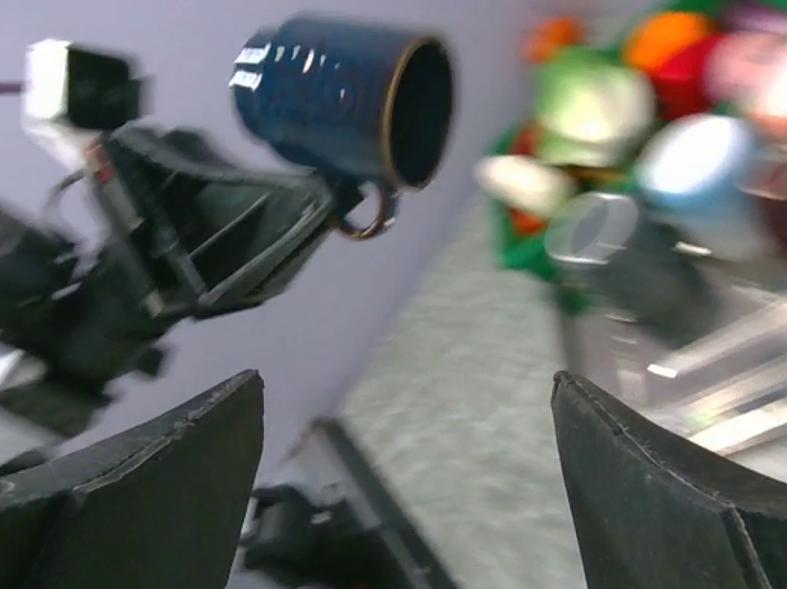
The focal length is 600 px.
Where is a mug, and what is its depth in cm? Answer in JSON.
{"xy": [349, 98], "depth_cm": 22.0}
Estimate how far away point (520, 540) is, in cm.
51.5
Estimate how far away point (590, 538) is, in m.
0.115
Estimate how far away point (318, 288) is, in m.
0.858
